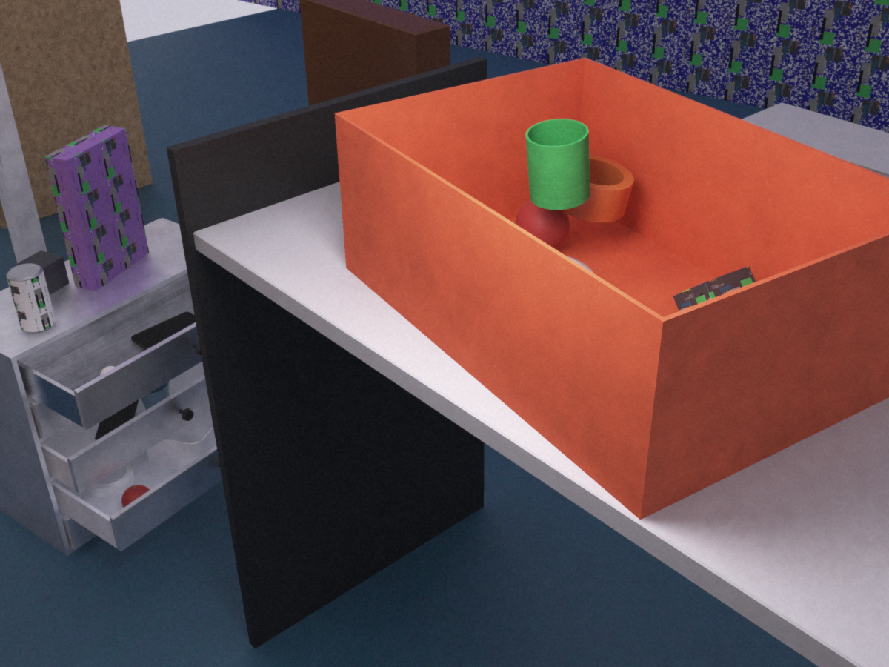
i need the depth for the box
(in m) Round it. Number only.
1.2

How far from the camera would you say the mug @ 558,164 is? (in m) Round it. Number only.
1.3

Is the mug @ 558,164's width bigger than 0.1 m? Answer yes or no.
no

The mug @ 558,164 length? (in m) Round it. Number only.
0.1

